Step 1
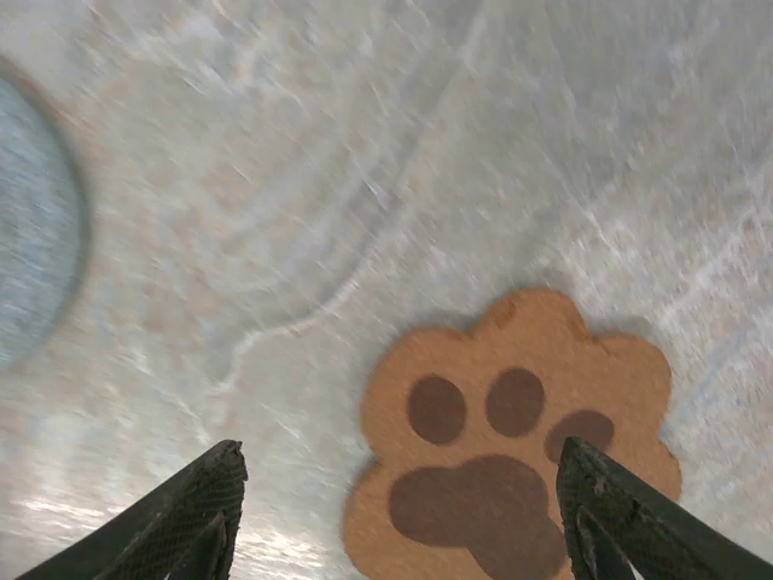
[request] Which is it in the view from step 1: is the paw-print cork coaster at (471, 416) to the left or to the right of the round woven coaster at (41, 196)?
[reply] right
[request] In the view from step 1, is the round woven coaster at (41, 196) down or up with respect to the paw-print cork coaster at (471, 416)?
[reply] up
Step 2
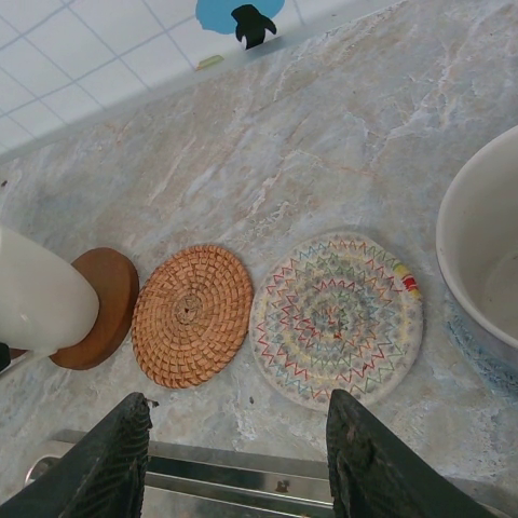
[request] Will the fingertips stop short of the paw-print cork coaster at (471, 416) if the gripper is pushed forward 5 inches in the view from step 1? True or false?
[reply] False.
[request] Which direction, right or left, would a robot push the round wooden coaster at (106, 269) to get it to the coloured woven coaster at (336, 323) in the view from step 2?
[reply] right
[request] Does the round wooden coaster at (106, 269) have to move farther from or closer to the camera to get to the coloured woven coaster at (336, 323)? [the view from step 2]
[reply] closer
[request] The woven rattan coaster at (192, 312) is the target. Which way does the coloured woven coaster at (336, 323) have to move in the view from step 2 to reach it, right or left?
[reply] left
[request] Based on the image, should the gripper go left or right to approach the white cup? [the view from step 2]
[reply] left
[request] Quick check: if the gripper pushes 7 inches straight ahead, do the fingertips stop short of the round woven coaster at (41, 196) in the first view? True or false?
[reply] False.
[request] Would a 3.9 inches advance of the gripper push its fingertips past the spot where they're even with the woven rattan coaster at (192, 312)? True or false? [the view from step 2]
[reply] False.
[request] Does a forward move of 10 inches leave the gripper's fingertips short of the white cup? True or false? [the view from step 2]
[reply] False.
